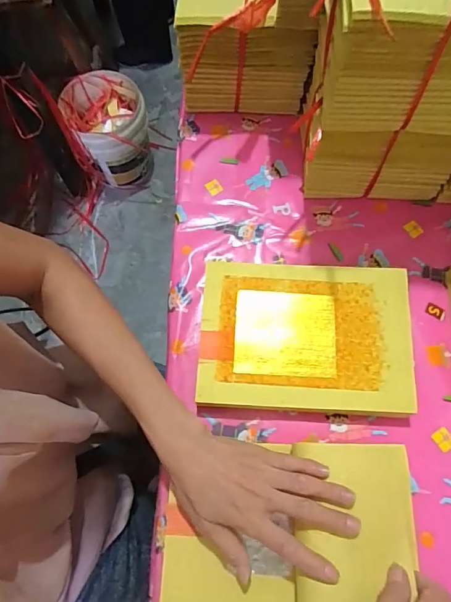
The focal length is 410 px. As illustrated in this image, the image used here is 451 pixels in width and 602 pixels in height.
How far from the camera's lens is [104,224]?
139.5 cm

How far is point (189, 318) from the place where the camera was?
0.482 meters

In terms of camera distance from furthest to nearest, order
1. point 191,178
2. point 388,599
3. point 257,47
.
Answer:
point 191,178 > point 257,47 > point 388,599

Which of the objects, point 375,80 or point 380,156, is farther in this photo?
point 380,156

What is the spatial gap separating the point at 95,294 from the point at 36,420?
5.65 inches

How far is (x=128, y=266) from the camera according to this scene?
1339mm

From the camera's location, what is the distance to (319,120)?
17.26 inches

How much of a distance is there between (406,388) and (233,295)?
0.679 ft

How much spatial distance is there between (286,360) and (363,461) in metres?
0.123

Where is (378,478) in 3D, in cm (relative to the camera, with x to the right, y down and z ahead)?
(14.8, 17.2, 39.8)

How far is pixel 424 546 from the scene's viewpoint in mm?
402

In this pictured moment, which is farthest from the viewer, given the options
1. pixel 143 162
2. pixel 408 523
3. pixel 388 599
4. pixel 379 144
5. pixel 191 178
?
pixel 143 162

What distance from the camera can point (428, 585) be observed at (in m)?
0.339

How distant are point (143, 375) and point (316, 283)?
0.217 meters

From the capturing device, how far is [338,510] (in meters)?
0.361

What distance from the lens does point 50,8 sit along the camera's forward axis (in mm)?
1084

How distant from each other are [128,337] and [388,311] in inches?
11.09

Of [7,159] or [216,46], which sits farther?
[7,159]

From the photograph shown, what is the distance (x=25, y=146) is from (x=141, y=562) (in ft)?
4.466

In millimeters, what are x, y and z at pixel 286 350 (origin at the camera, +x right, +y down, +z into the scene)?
(66, 54, 442)

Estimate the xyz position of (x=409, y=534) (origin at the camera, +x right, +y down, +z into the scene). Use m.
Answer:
(0.171, 0.217, 0.381)

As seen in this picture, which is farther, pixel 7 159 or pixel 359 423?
pixel 7 159

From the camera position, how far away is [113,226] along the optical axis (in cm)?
139.4
